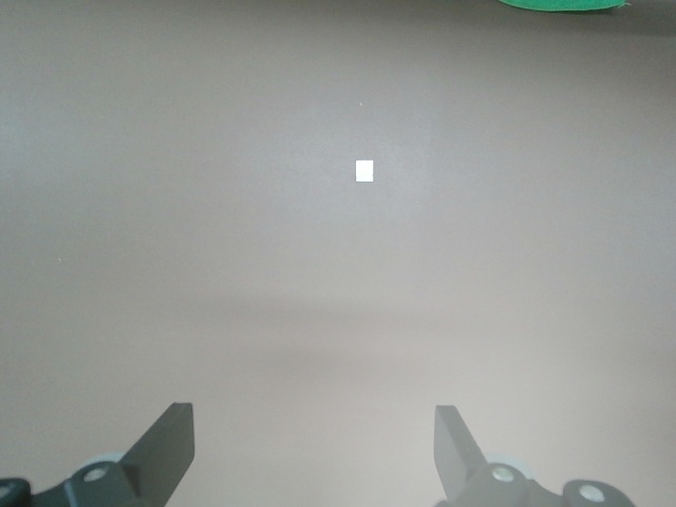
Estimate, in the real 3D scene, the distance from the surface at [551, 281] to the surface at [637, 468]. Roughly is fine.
318 mm
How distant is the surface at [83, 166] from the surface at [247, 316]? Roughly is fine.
325 mm
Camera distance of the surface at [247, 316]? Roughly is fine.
611 mm
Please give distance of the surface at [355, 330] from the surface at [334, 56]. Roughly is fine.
389 mm
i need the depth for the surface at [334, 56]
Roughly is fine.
563 mm
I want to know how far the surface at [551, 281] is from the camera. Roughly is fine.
587 mm
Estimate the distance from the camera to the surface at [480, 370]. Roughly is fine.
606 mm
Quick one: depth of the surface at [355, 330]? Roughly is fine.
607 mm
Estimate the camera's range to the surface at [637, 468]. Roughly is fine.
612 mm
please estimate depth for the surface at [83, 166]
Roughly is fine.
595 mm
